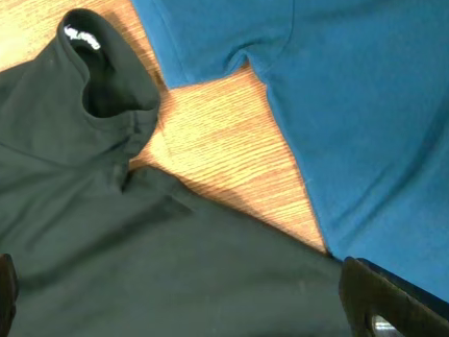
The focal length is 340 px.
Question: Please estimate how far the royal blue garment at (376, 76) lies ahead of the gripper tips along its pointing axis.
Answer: 8.5 in ahead.

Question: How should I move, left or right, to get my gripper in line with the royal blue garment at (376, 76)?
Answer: The royal blue garment at (376, 76)? right.

